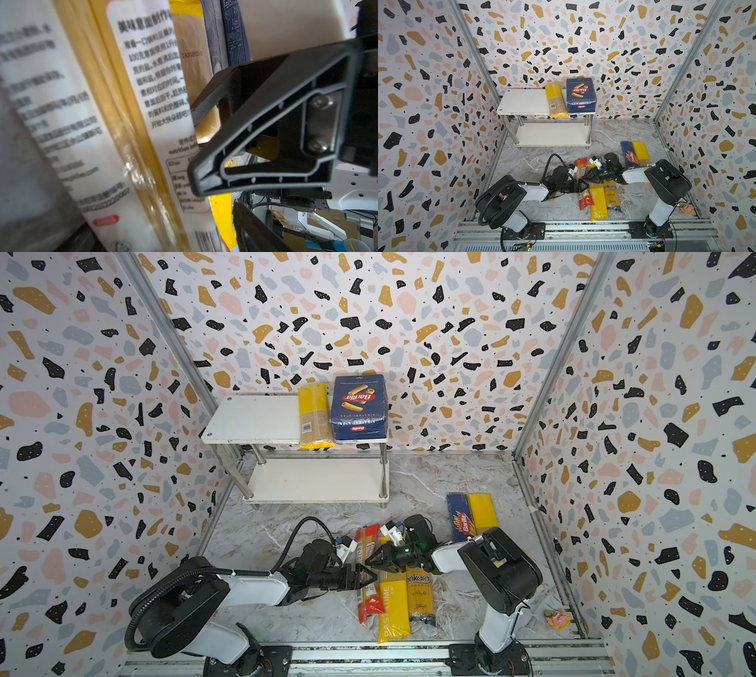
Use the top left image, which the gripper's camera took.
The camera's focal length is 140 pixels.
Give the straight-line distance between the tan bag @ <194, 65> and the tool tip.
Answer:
11.4 cm
